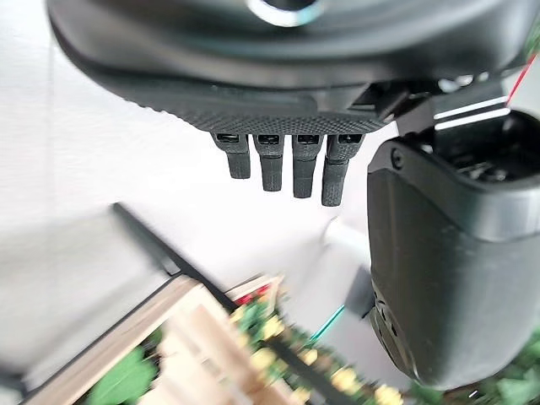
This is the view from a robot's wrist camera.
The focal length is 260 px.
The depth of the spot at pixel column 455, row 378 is 6.5 centimetres.
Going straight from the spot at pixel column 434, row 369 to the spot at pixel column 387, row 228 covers 3.8 centimetres.
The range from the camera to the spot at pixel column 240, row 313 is 44.8 centimetres.
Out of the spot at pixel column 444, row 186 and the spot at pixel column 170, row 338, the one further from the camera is the spot at pixel column 170, row 338.
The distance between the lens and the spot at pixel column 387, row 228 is 7.3 centimetres.
